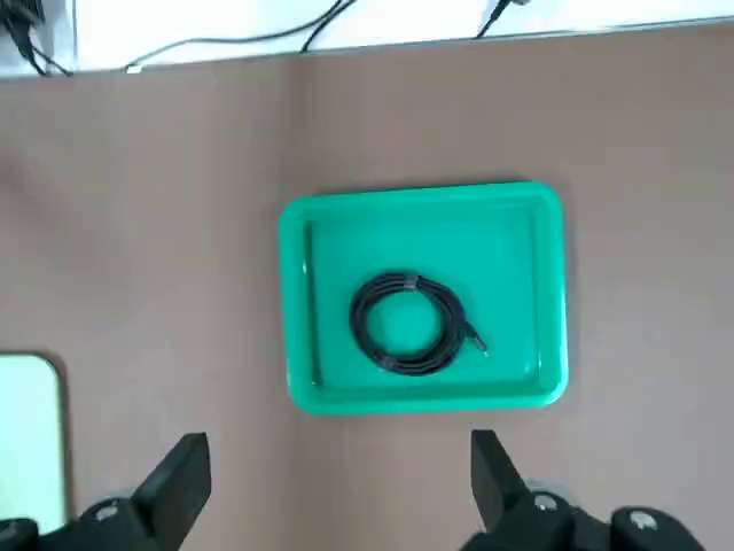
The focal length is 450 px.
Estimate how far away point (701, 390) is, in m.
0.534
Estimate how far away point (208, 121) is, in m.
0.568
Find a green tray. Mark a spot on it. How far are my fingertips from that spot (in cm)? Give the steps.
Where the fingertips would meet: at (344, 433), depth ≈ 15.6 cm
Green tray: at (487, 241), depth ≈ 54.7 cm
Ahead = object depth − fingertip depth = 54.7 − 15.6 = 39.1 cm
Right of the fingertips ≈ 15.6 cm
Down from the fingertips ≈ -9.9 cm
Total distance = √(ahead² + right² + down²) = √(39.1² + 15.6² + (-9.9)²) = 43.2 cm
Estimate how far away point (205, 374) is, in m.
0.581
